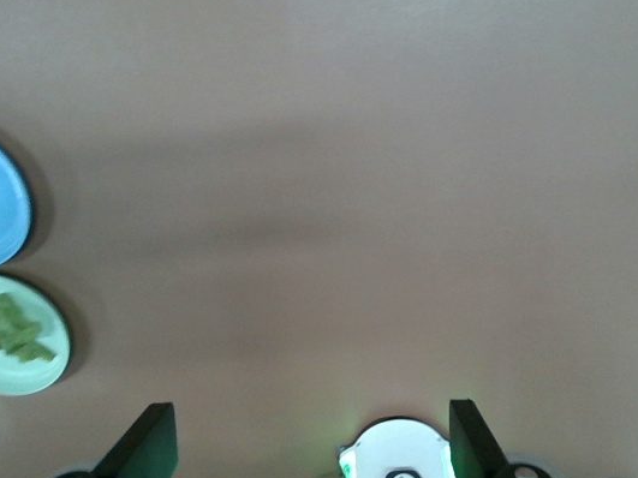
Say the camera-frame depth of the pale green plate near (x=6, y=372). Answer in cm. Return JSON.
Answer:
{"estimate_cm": 70.3}
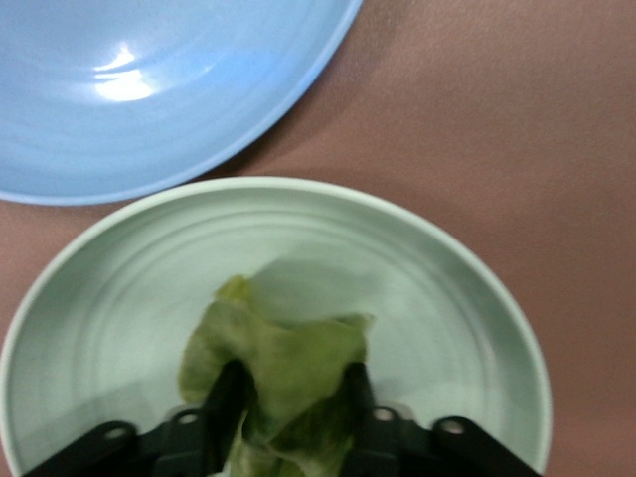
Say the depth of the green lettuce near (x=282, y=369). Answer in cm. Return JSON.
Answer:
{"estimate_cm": 12.3}
